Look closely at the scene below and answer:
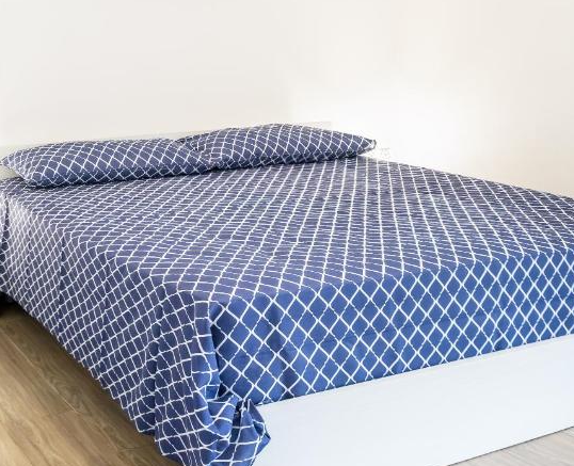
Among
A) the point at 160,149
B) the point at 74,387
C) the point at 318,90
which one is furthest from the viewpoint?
the point at 318,90

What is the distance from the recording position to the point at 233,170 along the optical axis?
3.77 m

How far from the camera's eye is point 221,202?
311 centimetres

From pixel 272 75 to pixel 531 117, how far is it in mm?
1181

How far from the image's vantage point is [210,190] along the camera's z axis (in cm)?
333

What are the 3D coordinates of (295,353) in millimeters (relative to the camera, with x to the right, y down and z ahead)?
(17, 256, 2028)

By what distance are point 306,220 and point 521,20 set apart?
70.4 inches

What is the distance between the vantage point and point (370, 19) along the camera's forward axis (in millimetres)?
4551

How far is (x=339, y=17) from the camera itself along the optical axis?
14.7 feet

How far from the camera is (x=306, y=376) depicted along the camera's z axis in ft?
6.71

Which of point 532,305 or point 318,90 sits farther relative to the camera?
point 318,90

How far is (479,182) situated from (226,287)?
159cm

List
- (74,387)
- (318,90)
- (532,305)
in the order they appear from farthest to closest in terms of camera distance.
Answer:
1. (318,90)
2. (74,387)
3. (532,305)

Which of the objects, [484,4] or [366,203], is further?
[484,4]

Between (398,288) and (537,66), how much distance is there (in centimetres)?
215

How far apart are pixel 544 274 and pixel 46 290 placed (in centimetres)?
148

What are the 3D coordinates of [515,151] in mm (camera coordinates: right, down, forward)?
(1003, -356, 4141)

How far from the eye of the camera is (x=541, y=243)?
2458 millimetres

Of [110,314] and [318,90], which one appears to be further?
[318,90]

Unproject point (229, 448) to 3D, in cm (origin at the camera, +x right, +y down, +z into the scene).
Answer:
(-11, 43, 190)

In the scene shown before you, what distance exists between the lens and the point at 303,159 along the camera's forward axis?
391 cm

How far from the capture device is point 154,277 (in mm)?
2167

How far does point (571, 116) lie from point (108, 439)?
7.72 ft
